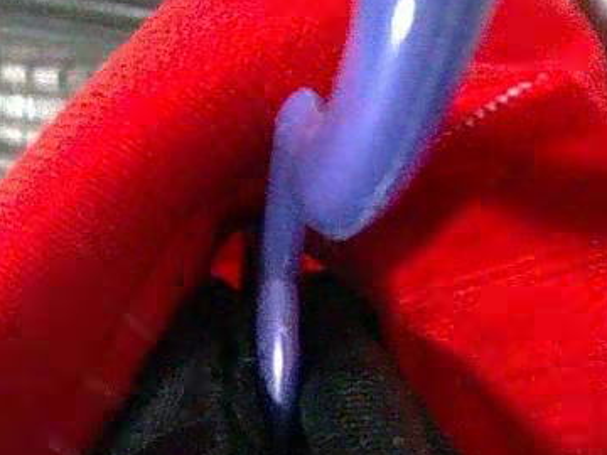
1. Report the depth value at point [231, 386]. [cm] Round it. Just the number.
7
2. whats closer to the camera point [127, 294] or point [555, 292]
point [127, 294]
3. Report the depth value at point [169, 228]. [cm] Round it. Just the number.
7
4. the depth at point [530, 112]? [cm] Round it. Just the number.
8
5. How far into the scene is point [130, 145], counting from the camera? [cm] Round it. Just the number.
6
